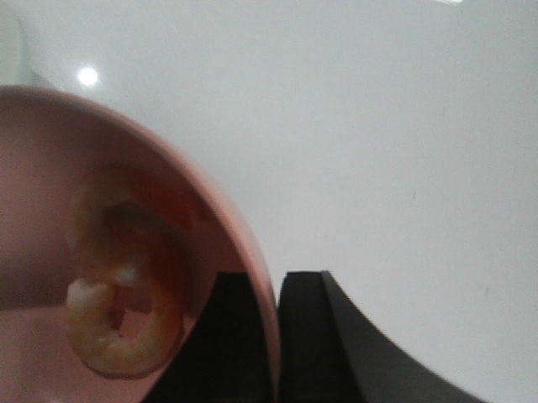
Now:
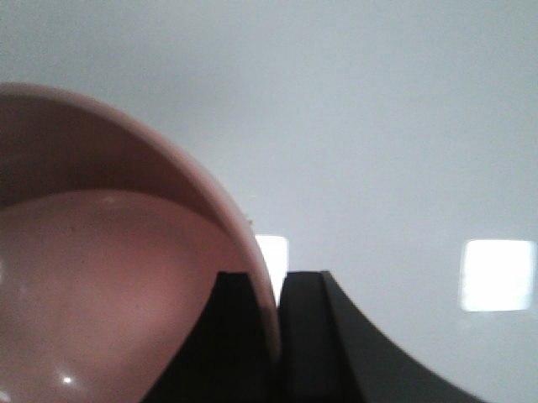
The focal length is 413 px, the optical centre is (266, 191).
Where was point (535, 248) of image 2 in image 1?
out of view
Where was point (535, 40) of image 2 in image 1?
[492, 251]
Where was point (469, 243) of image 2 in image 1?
out of view
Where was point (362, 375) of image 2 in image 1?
on the gripper
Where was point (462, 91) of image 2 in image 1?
[432, 289]
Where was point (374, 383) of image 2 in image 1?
on the gripper
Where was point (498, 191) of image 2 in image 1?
[477, 382]
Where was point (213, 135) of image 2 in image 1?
hidden
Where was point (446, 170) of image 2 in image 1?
[425, 359]
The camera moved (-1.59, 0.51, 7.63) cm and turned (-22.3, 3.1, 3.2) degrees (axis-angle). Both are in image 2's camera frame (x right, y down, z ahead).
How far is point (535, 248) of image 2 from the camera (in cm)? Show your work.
In image 1: out of view, so can't triangulate
Depth ≈ 33.9 cm
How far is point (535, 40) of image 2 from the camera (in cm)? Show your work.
In image 1: (492, 251)
Lens distortion: small
Without the rotation = (492, 251) rotated by (22.3, -3.1, -3.2) degrees = (467, 76)
Disparity in x = 467 − 535 = -68 px
Pixels from centre = 467 − 266 = 201 px
Depth = (focal length × move right − pixels from centre × move ahead) / disparity = (413 × (-1.59) − 201 × 7.63) / (-68) = (-656.67 − 1533.63) / (-68) = -2190.3 / (-68) = 32.2 cm
